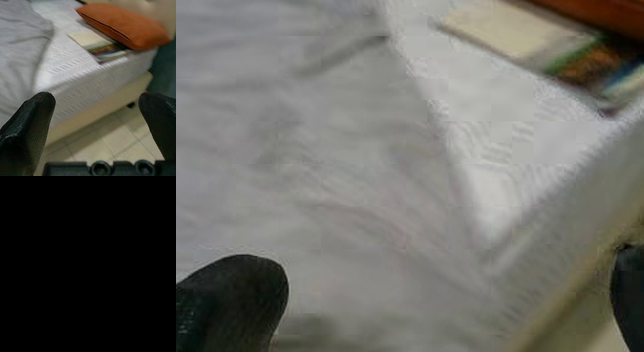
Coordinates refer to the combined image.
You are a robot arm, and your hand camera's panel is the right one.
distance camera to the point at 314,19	26.4in.
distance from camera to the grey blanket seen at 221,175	17.1in.
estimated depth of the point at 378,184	17.0in.
